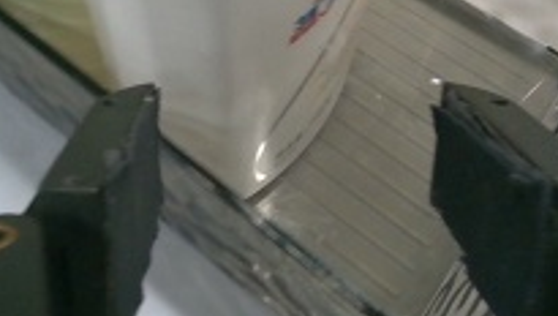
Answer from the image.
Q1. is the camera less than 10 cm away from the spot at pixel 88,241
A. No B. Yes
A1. B

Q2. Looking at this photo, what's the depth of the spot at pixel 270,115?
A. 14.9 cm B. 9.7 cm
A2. A

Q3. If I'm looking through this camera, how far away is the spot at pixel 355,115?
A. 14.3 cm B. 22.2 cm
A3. B

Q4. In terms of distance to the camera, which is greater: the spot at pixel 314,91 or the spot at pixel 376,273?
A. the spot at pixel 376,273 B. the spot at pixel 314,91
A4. A

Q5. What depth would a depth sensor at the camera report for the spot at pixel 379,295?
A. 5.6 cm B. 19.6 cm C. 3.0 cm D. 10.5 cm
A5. B

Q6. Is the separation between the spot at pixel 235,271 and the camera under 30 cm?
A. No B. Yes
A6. B

